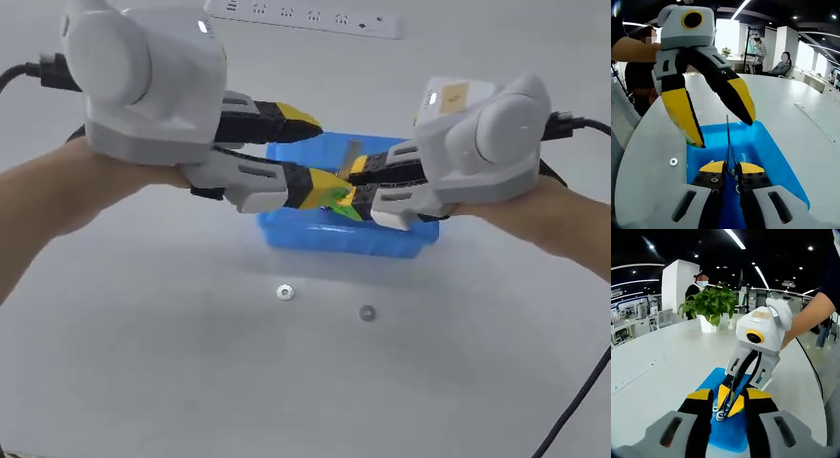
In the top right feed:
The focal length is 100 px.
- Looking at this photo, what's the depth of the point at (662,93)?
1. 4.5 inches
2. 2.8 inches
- 2
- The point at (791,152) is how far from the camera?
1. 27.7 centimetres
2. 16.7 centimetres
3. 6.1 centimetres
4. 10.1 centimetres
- 2
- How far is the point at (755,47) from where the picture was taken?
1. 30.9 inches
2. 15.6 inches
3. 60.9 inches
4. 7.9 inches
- 3
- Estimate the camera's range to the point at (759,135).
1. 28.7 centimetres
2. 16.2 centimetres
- 2
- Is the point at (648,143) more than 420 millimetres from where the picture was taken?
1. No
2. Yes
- 1
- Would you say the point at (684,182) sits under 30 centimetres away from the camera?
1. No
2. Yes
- 2
